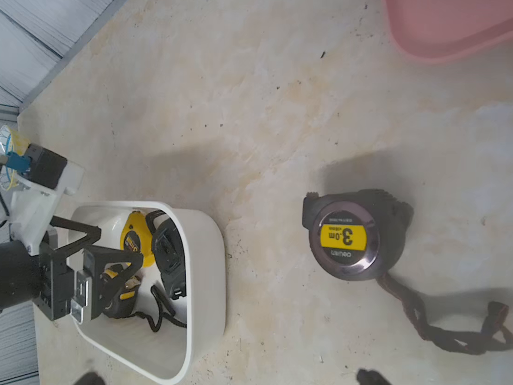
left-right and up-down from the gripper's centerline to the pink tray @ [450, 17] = right: 14 centimeters, then up: 10 centimeters
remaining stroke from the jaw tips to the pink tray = 17 centimeters
